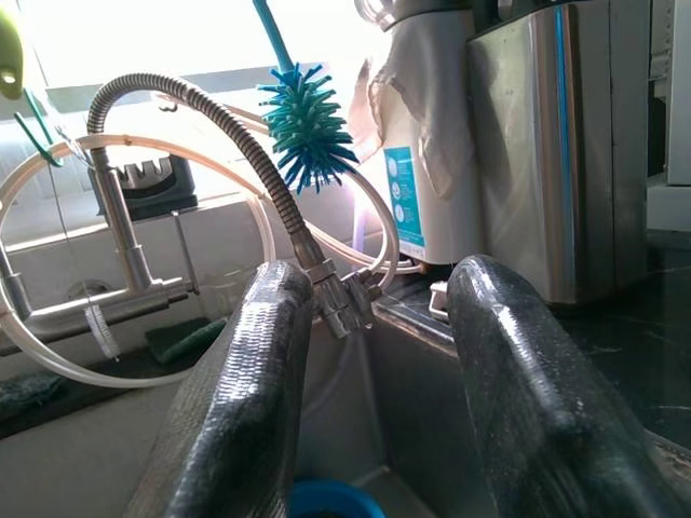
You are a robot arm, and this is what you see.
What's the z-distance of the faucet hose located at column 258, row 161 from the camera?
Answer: The faucet hose located at column 258, row 161 sits about 11 in away.
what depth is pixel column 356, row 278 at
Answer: About 12 in from the camera.
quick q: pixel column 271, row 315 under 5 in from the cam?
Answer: yes
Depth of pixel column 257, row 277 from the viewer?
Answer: It's about 4 in away.
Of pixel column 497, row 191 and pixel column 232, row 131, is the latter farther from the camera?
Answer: no
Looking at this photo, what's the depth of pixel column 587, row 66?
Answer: 12 in.
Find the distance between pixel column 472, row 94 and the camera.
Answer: Roughly 14 in.
